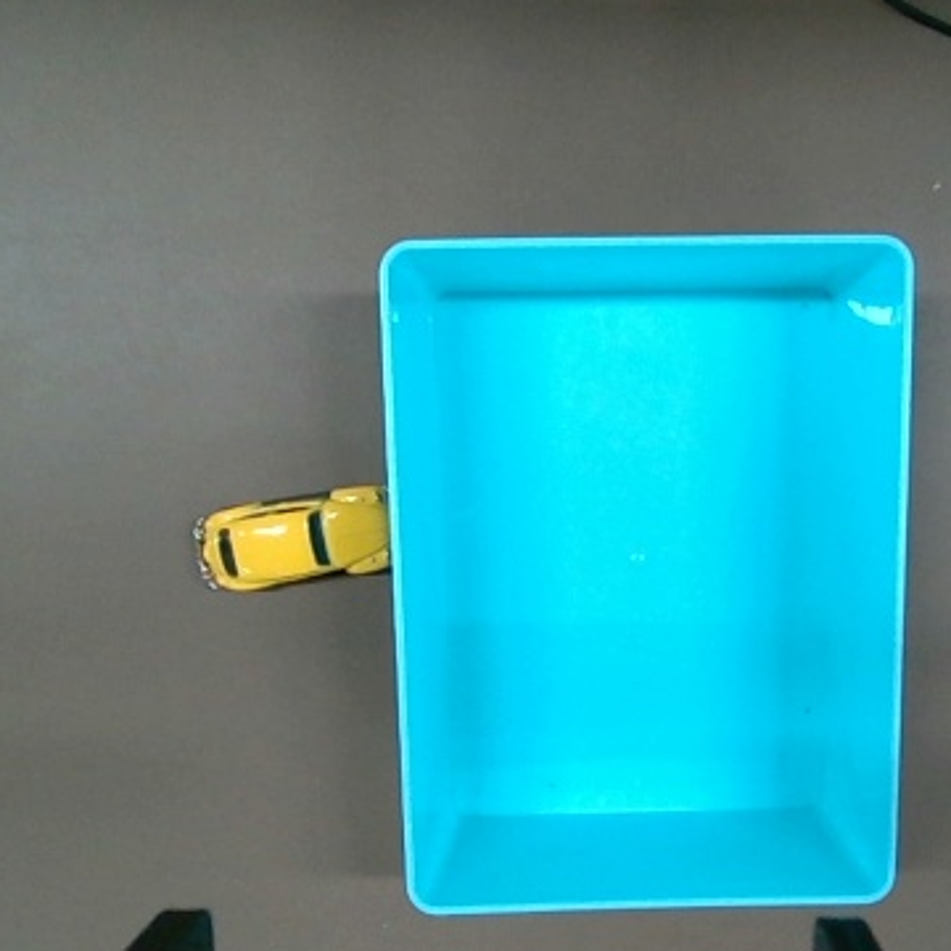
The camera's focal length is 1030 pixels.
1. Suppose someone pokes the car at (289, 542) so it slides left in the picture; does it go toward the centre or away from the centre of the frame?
away from the centre
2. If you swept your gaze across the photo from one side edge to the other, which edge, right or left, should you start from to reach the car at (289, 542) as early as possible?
left
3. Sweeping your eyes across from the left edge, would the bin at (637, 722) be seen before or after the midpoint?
after
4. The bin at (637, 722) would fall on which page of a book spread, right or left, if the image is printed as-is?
right
